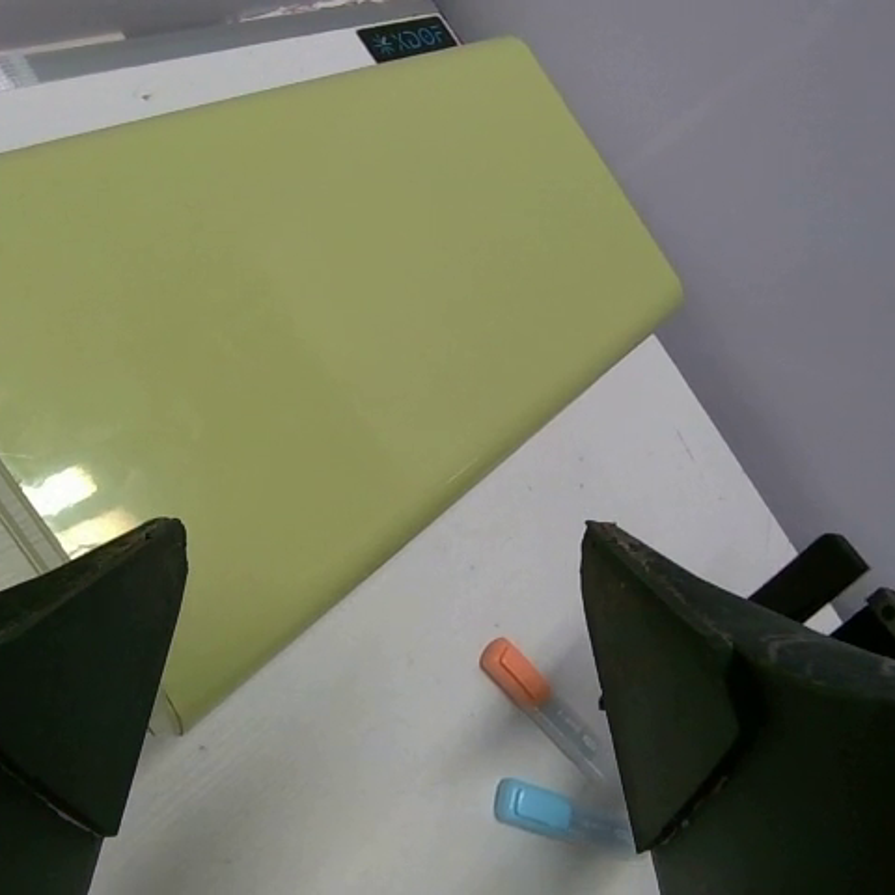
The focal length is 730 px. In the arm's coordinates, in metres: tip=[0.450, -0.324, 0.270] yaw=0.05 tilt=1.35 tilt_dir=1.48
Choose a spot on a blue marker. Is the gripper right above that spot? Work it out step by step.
Blue marker: at (524, 806)
Going straight down, the gripper lands at: (290, 582)
Error right in the image ≈ 0.238 m
Error up in the image ≈ -0.059 m
Image right, in the arm's axes = (cos(yaw), sin(yaw)) = (cos(0.05), sin(0.05)) = (0.999, 0.050)
Image up, in the arm's axes = (-sin(yaw), cos(yaw)) = (-0.050, 0.999)
Move = error right × image right + error up × image up = 0.238 × (0.999, 0.050) + (-0.059) × (-0.050, 0.999) = (0.241, -0.047) m
Target = tip + move = (0.450, -0.324) + (0.241, -0.047) = (0.691, -0.371) m
Distance to move = √(0.241² + (-0.047)²) = 0.246 m
Lined up (within 0.02 m)? 0.246 ≥ 0.02, so no
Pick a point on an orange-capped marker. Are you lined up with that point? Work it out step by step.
Orange-capped marker: at (504, 662)
Going straight down, the gripper lands at: (290, 582)
Error right in the image ≈ 0.224 m
Error up in the image ≈ 0.022 m (measured parallel to the ground, though from here the point appears below the landing spot)
Image right, in the arm's axes = (cos(yaw), sin(yaw)) = (cos(0.05), sin(0.05)) = (0.999, 0.050)
Image up, in the arm's axes = (-sin(yaw), cos(yaw)) = (-0.050, 0.999)
Move = error right × image right + error up × image up = 0.224 × (0.999, 0.050) + 0.022 × (-0.050, 0.999) = (0.223, 0.033) m
Target = tip + move = (0.450, -0.324) + (0.223, 0.033) = (0.673, -0.291) m
Distance to move = √(0.223² + 0.033²) = 0.225 m
Lined up (within 0.02 m)? 0.225 ≥ 0.02, so no
